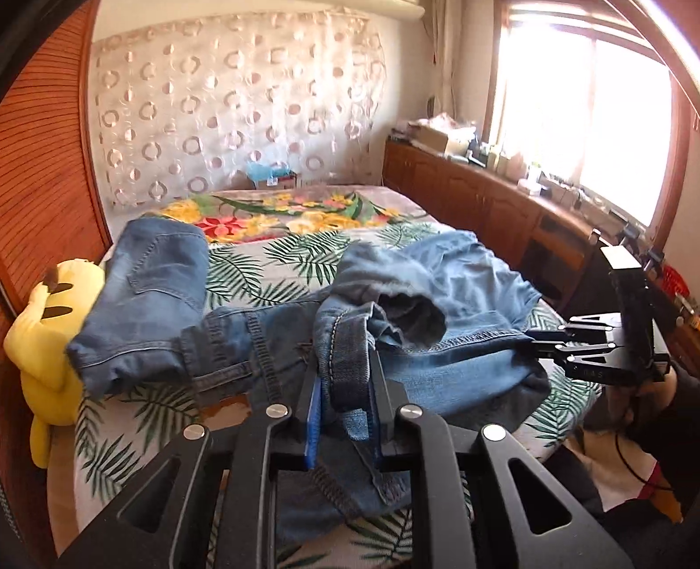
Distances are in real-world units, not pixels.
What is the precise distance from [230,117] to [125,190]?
92.8 centimetres

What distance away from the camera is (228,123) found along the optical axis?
1510 millimetres

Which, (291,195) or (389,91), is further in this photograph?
(389,91)

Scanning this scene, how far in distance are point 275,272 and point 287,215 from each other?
84.8 cm

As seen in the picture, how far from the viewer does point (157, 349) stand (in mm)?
181

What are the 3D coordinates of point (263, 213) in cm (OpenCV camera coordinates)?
(-38.2, -31.6, 114.8)

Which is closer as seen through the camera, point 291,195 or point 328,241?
point 328,241

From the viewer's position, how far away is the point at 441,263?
0.418 meters

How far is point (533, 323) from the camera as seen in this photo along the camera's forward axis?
33.8 centimetres

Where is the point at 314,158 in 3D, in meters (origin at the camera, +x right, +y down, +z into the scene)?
(-0.266, -0.956, 1.919)

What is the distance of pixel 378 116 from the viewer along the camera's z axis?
188.7cm

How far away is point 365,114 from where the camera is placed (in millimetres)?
1840

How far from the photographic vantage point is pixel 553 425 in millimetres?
205

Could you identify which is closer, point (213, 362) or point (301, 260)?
point (213, 362)

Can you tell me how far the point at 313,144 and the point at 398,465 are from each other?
6.956 ft

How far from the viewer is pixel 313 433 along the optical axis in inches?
2.74

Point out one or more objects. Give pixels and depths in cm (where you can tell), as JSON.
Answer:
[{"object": "leaf-print bed sheet", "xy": [280, 261], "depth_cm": 39.5}, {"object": "flowered blanket", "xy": [272, 217], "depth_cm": 112.2}, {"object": "yellow plush toy", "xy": [46, 315]}, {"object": "wooden wardrobe", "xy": [42, 173]}]

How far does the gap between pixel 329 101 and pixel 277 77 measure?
0.428m
